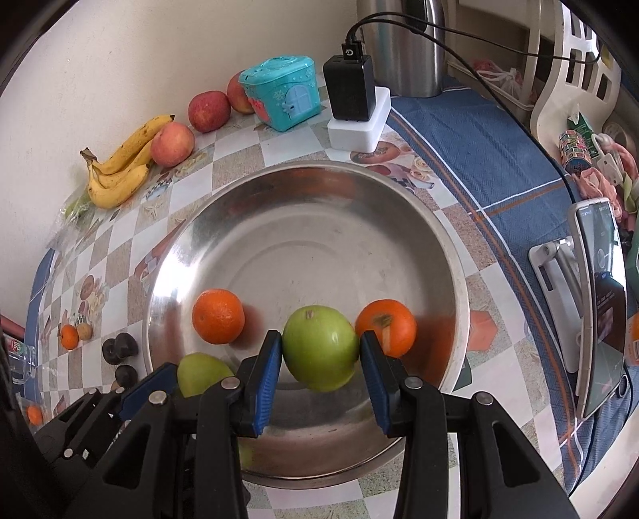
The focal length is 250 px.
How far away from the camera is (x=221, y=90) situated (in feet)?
1.085

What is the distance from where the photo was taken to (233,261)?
203 millimetres

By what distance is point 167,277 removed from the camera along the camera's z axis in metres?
0.182

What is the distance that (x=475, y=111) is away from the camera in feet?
0.768

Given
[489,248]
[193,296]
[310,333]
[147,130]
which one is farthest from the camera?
[147,130]

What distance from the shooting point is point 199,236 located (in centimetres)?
19.8

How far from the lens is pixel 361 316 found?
13.8 centimetres

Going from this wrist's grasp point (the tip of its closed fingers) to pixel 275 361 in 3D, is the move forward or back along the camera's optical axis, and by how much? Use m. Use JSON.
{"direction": "back", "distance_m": 0.027}

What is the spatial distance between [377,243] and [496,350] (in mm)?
119

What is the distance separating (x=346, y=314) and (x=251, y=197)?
12.8cm

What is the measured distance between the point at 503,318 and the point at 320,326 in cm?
13.4

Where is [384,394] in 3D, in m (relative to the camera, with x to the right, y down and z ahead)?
(0.022, 0.040, 0.074)

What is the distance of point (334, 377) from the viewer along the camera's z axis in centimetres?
10.6

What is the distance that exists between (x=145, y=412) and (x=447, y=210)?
0.754ft

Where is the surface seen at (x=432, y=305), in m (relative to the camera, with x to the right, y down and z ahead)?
(0.072, 0.019, 0.141)

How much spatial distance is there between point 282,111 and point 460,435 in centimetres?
32.4

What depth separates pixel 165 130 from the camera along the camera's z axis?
0.258 m

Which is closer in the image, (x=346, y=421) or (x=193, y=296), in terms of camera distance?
(x=346, y=421)

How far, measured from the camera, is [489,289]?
14.7cm

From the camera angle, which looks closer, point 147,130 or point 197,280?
point 197,280

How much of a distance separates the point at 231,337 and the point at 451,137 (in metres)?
0.297

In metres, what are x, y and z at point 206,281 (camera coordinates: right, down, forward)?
(-0.098, 0.006, 0.199)

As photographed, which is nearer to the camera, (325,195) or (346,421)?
(346,421)

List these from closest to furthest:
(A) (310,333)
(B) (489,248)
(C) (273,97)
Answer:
(A) (310,333)
(B) (489,248)
(C) (273,97)

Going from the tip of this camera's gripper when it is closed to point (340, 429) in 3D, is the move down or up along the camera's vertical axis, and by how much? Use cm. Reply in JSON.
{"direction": "down", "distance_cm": 6.1}

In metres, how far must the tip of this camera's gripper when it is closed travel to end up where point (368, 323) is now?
0.028

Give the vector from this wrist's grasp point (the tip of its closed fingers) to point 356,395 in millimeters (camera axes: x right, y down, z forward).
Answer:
(23, 41, 12)
